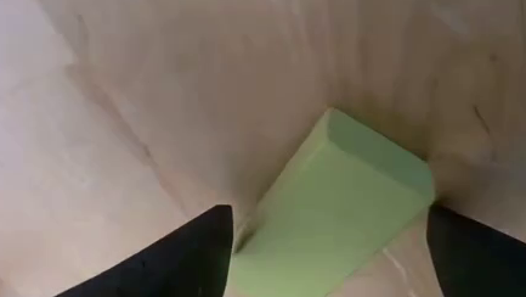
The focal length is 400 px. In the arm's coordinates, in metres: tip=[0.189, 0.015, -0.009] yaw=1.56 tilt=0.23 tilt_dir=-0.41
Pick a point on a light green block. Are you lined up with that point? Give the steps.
Light green block: at (333, 211)
Going straight down, the gripper lands at: (334, 228)
Gap right in the picture ≈ -0.001 m
Gap up in the picture ≈ 0.013 m
Picture right, in the arm's axes = (cos(yaw), sin(yaw)) = (cos(1.56), sin(1.56)) = (0.011, 1.000)
Picture up, in the arm's axes = (-sin(yaw), cos(yaw)) = (-1.000, 0.011)
Move = gap right * picture right + gap up * picture up = -0.001 * (0.011, 1.000) + 0.013 * (-1.000, 0.011) = (-0.013, -0.001) m
New position = tip + move = (0.189, 0.015) + (-0.013, -0.001) = (0.176, 0.014) m
Length of the move = sqrt((-0.013)^2 + (-0.001)^2) = 0.013 m
Lined up (within 0.02 m)? 0.013 < 0.02, so yes
